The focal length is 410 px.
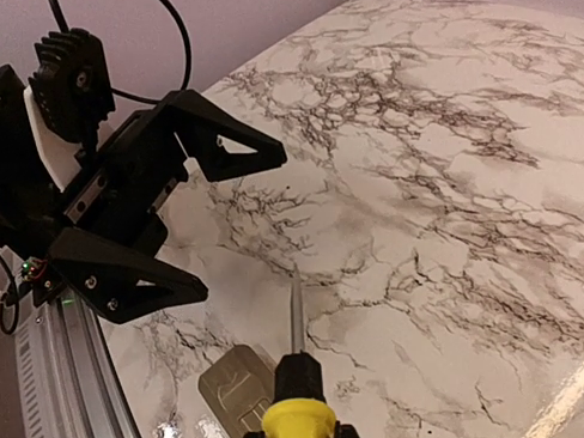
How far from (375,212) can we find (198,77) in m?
0.55

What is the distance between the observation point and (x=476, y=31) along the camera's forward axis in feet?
1.62

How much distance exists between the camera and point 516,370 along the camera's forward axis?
0.688ft

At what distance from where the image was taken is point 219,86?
669mm

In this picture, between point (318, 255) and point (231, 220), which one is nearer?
point (318, 255)

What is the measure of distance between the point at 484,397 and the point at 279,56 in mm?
604

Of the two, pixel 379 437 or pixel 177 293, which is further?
pixel 379 437

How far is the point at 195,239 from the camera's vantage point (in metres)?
0.41

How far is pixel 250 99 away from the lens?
22.93 inches

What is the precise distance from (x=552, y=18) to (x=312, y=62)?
363 mm

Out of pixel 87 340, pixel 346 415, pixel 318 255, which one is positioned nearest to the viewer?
pixel 346 415

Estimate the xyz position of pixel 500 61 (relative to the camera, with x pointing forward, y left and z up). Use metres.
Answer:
(0.425, -0.248, 0.189)

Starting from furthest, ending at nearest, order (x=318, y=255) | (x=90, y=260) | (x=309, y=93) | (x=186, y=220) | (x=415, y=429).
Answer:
(x=309, y=93)
(x=186, y=220)
(x=318, y=255)
(x=415, y=429)
(x=90, y=260)

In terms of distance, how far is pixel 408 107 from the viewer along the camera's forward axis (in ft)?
1.40

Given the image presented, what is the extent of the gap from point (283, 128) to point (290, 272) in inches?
8.63

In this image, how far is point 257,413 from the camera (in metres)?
0.23

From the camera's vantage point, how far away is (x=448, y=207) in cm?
31.4

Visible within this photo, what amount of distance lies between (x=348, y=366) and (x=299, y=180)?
20.5cm

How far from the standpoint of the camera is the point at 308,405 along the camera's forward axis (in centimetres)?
9.2

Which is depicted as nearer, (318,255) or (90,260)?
(90,260)

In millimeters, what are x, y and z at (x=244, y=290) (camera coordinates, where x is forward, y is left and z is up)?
(337, 39, -59)

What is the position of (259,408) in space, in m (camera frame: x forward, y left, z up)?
(0.236, 0.020, -0.117)

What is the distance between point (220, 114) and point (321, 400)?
0.592 feet
